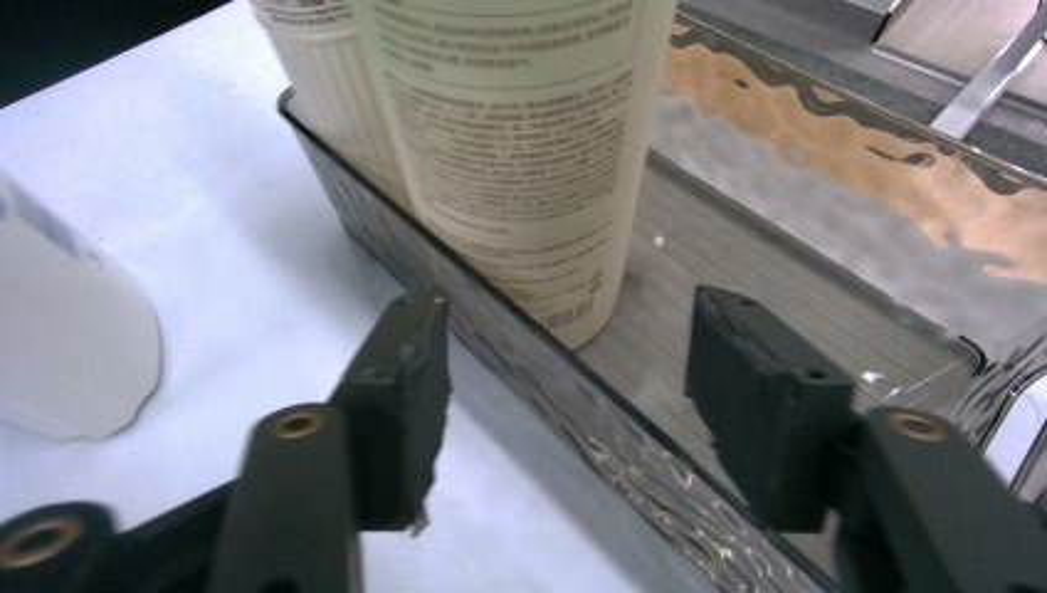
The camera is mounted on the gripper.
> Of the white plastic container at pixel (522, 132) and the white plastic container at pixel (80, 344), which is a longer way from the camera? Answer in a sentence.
The white plastic container at pixel (80, 344) sits farther back.
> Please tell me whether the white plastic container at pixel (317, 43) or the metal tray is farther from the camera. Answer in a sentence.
It would be the white plastic container.
